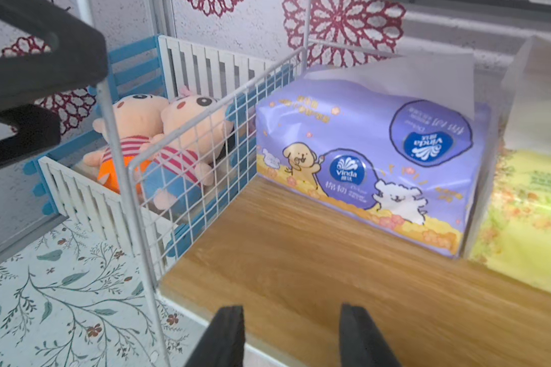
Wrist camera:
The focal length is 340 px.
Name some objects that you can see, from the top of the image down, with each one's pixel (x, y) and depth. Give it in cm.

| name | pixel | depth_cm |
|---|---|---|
| white plastic basket | [167, 65] | 67.1 |
| plush toy | [138, 119] | 53.3 |
| purple tissue pack | [408, 168] | 18.3 |

